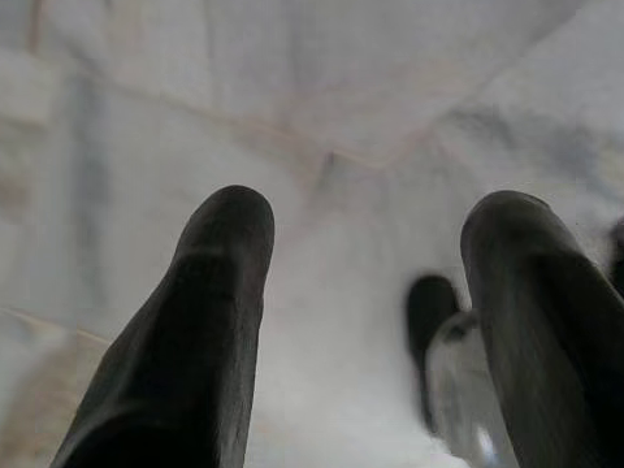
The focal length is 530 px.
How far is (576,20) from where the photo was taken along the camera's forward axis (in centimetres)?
60.0

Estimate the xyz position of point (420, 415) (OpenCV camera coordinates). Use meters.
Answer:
(0.135, 0.226, 0.666)

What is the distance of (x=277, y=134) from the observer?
2.107ft

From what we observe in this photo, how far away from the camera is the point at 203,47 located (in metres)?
0.64

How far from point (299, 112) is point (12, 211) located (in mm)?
387

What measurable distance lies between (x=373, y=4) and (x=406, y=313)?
0.38 metres

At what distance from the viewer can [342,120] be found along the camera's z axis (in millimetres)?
634

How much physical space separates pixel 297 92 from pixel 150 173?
20.7 centimetres

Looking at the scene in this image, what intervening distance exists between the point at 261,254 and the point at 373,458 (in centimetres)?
65.4

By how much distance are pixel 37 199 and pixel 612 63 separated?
0.73 meters

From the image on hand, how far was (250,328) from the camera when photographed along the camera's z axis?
0.08 metres

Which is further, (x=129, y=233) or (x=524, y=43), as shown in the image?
(x=129, y=233)

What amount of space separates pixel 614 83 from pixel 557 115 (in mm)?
77

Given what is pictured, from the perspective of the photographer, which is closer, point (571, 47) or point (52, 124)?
point (571, 47)

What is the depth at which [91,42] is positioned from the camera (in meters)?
0.65

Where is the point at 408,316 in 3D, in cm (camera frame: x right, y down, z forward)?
(12.0, 10.2, 65.5)

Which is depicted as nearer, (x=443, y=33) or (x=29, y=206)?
(x=443, y=33)

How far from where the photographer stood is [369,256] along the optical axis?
65.0cm

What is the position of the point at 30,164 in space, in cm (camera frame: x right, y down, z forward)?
(-35.4, -8.8, 67.1)

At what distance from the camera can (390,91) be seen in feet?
2.05

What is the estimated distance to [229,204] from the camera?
94 mm
